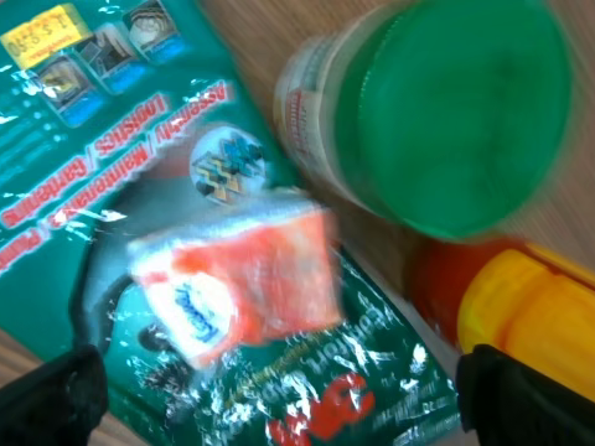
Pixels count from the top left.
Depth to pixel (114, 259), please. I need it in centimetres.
15.1 cm from the camera.
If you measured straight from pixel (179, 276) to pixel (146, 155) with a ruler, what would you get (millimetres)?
I get 46 mm.
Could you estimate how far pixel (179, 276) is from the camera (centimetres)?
It's about 14.6 cm away.
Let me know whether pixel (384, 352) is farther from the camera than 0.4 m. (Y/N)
N
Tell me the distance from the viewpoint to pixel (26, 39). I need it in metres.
About 0.125 m.
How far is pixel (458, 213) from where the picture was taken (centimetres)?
Looks like 11.7 cm.
